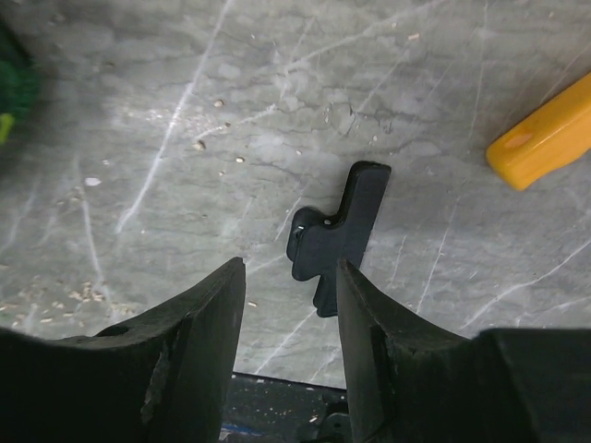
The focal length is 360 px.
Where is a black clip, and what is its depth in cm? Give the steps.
Location: (323, 239)
Endpoints: (293, 221), (365, 245)
Size in pixels = √((365 - 293)² + (245 - 221)²) = 76 px
Actual size ≈ 4.3 cm
Distance from the camera = focal length · actual size / size in pixels = 360 · 4.3 / 76 = 20.4 cm
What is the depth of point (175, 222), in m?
0.21
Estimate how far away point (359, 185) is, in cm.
18.4
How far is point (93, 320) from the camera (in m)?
0.25
